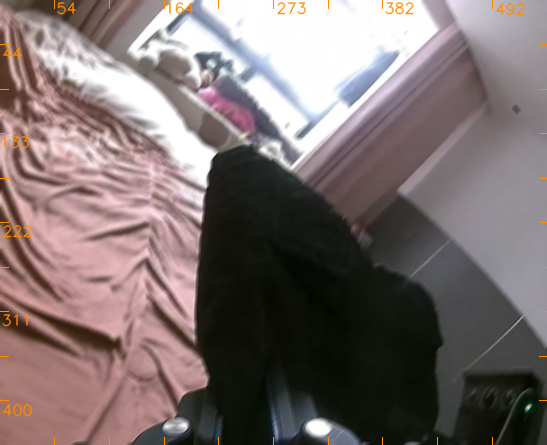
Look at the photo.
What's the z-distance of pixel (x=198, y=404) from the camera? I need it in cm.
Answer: 8.3 centimetres
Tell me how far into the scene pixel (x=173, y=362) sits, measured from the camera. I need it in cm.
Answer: 39.9 centimetres
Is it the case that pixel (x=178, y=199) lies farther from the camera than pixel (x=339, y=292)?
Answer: yes
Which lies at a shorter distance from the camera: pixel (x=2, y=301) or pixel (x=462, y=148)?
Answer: pixel (x=2, y=301)
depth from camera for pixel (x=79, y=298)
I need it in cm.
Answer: 35.1 centimetres
